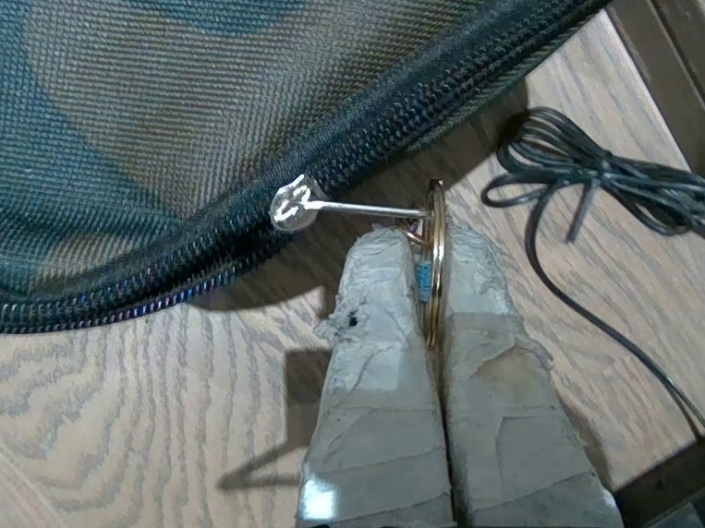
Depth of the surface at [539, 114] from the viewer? 28.8 centimetres, roughly.
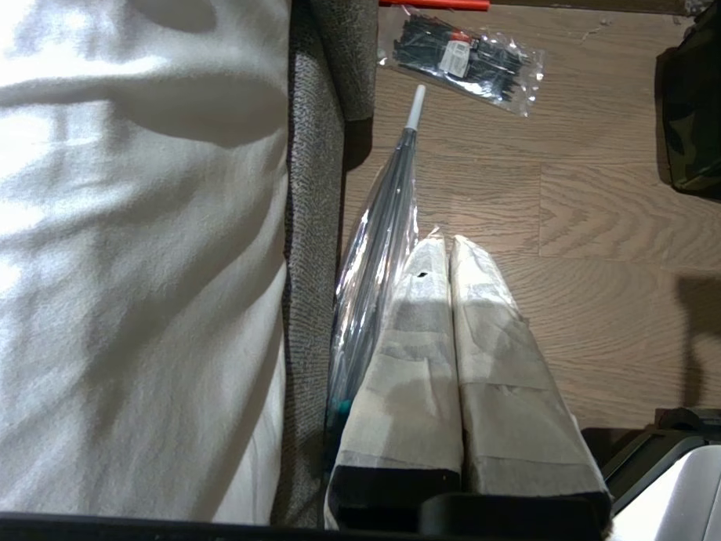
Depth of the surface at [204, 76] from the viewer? 21.0 centimetres, roughly.
